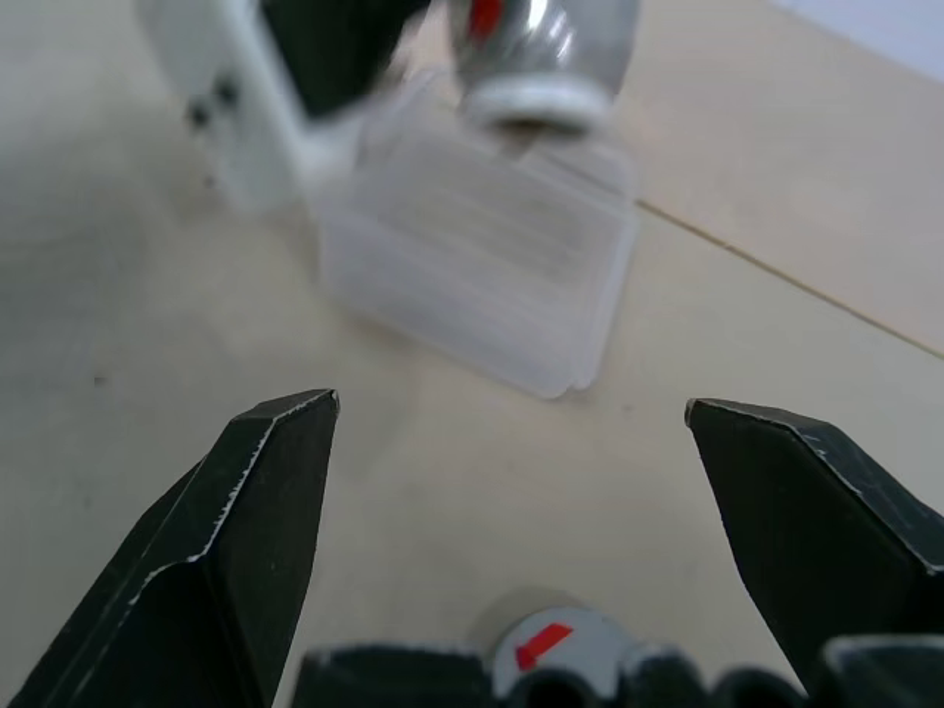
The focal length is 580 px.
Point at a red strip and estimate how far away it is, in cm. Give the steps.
Pixel: (552, 634)
Opposite edges: (518, 665), (562, 625)
Size in the image = √((562 - 518)² + (665 - 625)²) = 59 px
True size ≈ 1.6 cm
Depth = focal length × true size / size in the image = 580 × 1.6 / 59 = 15.7 cm
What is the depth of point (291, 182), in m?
0.123
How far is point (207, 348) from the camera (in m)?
0.184
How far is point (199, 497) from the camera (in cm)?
6.3
